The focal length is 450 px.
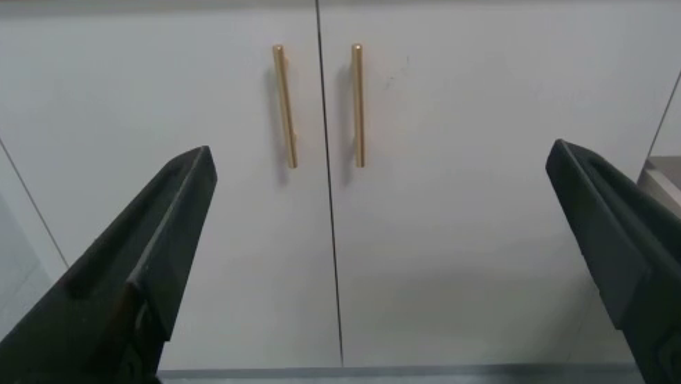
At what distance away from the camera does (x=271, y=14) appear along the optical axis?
429mm

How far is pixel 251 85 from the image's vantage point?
0.47 m

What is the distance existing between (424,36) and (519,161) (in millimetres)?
195

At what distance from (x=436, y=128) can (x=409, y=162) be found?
0.176ft

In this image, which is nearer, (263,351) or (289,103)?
(289,103)

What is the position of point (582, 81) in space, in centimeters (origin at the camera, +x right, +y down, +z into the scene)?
(25.5, -11.7, 46.8)

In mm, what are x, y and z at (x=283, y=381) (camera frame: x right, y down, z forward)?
(-110, 361, 873)

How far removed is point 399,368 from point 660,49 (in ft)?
2.16

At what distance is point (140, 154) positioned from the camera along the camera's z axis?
52.6cm

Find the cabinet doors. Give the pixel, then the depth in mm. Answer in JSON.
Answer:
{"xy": [323, 201], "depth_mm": 566}

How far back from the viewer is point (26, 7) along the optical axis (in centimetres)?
43.0

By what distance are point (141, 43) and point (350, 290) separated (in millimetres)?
419

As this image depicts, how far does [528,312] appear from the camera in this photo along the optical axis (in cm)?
69.4

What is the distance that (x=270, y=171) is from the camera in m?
0.54

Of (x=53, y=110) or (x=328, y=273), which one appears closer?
(x=53, y=110)

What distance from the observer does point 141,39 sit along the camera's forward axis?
0.45 m

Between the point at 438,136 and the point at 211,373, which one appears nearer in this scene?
the point at 438,136

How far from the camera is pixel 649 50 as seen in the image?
449mm
